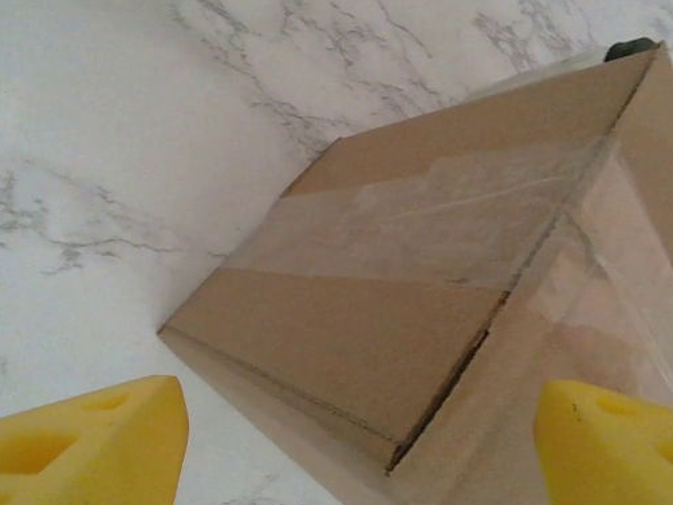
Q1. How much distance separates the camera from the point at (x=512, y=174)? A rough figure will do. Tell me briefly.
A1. Approximately 136mm.

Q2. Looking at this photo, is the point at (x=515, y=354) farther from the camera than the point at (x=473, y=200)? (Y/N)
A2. N

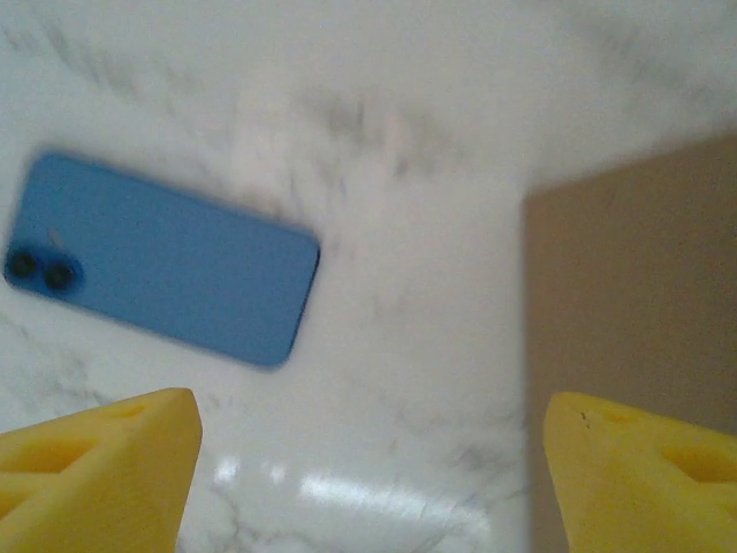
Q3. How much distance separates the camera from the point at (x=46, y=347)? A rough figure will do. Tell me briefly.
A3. Approximately 226mm.

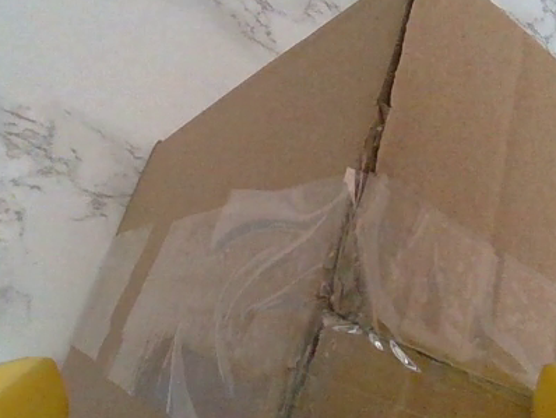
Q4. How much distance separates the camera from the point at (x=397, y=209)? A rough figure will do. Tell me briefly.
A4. Approximately 86mm.

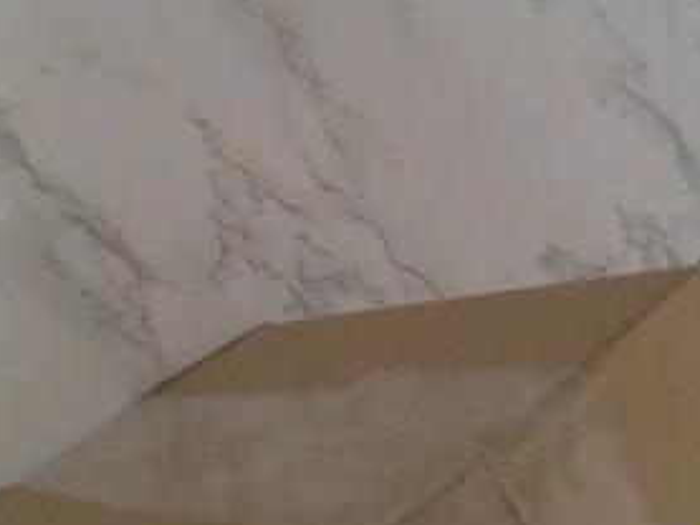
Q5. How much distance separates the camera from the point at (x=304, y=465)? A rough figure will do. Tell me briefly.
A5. Approximately 171mm.

